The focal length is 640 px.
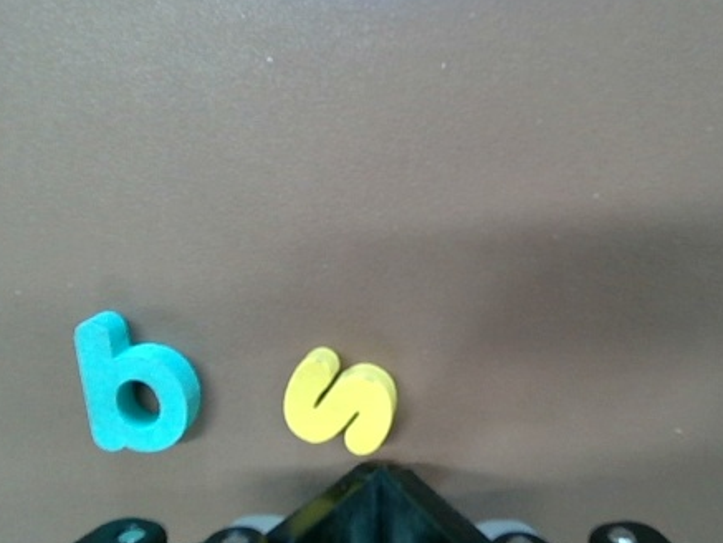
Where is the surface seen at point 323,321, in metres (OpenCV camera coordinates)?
(-0.008, 0.011, 0.148)

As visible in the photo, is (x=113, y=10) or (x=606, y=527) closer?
(x=606, y=527)

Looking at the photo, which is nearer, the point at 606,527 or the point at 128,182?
the point at 606,527

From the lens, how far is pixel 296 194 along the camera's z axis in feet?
0.467

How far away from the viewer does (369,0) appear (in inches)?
5.13

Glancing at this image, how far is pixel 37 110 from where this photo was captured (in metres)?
0.149

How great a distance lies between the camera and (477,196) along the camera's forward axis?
0.135 metres

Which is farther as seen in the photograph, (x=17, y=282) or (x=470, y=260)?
(x=17, y=282)

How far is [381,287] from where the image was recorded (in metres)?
0.143

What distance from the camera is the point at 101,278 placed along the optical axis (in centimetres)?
15.6

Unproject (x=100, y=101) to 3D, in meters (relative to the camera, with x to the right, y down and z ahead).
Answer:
(-0.057, -0.037, 0.146)

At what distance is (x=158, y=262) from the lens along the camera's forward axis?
0.152 metres

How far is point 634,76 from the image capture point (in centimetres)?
12.3

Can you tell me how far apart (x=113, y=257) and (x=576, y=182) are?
0.347 feet

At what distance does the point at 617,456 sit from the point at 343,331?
69 millimetres

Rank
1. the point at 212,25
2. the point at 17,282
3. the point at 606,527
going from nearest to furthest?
the point at 606,527, the point at 212,25, the point at 17,282

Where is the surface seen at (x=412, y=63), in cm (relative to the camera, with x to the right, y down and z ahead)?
(1.1, -4.3, 13.1)

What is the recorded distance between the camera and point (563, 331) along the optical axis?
0.452 ft

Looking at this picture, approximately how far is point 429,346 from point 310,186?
4.4 cm

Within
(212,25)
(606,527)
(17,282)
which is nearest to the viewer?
(606,527)

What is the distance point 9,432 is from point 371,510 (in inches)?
3.74

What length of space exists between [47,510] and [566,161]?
0.156m

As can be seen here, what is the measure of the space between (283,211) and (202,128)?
0.98 inches
